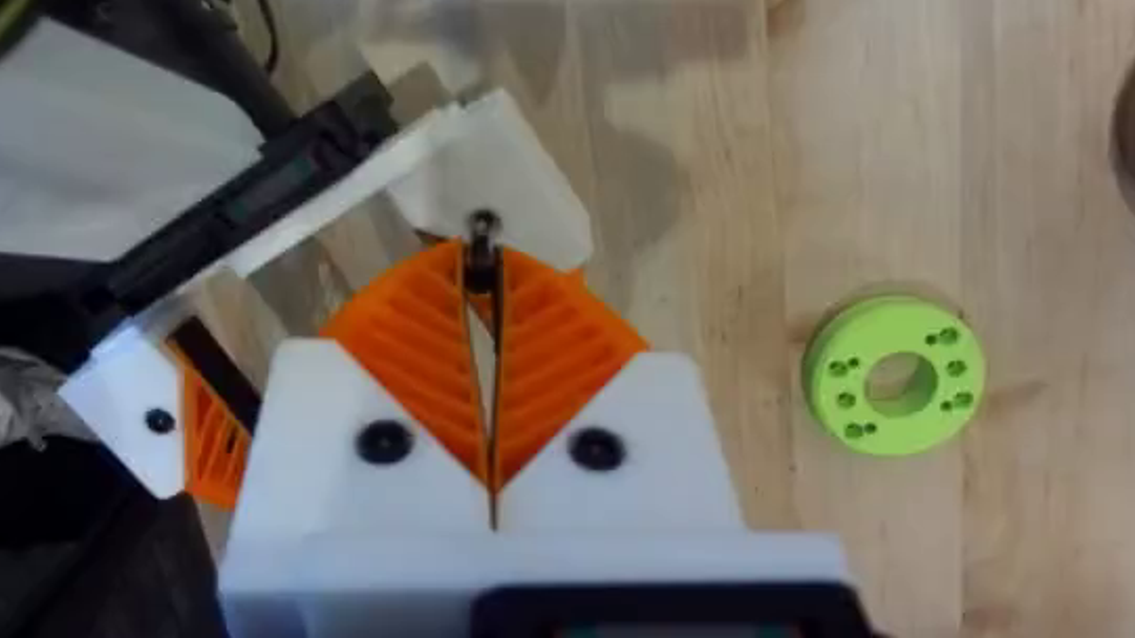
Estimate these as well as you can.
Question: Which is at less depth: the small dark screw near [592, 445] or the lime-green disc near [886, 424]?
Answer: It looks like the small dark screw is nearer.

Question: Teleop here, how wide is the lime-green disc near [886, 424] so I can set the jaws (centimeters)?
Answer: The lime-green disc near [886, 424]: about 9.1 centimeters.

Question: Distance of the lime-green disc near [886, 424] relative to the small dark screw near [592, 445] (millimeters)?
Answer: It's about 335 millimeters.

